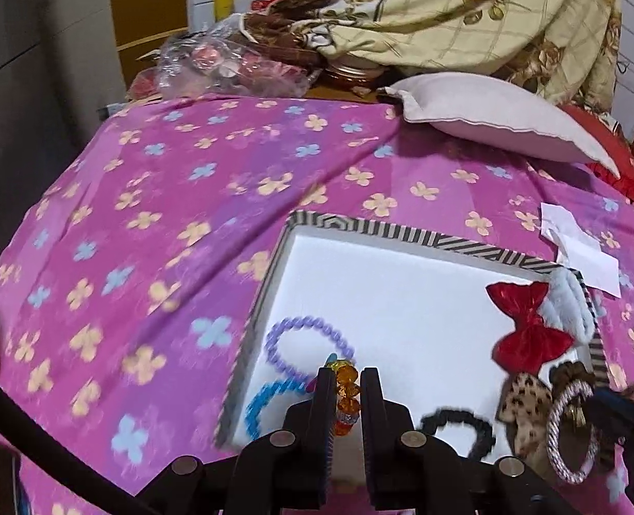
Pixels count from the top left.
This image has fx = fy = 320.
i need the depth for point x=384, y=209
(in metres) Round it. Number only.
0.37
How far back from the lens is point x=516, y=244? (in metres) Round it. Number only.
0.35
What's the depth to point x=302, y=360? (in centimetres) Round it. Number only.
25
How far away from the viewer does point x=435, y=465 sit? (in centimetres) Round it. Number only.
6
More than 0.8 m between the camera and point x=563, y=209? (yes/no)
No.
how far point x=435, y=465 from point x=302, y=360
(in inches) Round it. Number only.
8
